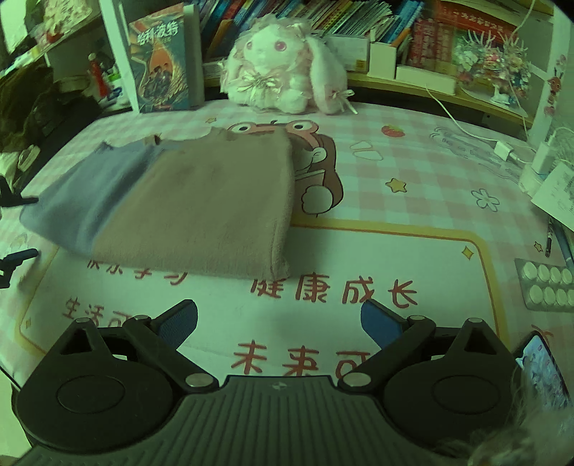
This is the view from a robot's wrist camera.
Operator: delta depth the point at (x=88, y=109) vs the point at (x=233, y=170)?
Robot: 27.4 centimetres
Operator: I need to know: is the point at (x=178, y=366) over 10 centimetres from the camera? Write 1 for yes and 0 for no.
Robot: 0
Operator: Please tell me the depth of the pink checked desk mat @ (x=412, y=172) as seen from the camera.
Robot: 29.1 centimetres
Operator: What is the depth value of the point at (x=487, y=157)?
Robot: 31.0 centimetres
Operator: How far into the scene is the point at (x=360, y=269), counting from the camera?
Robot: 21.4 centimetres
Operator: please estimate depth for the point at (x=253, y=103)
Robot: 40.9 centimetres
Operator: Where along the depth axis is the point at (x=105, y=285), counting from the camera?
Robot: 22.0 centimetres
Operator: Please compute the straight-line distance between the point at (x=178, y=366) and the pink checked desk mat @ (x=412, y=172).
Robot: 32.0 centimetres
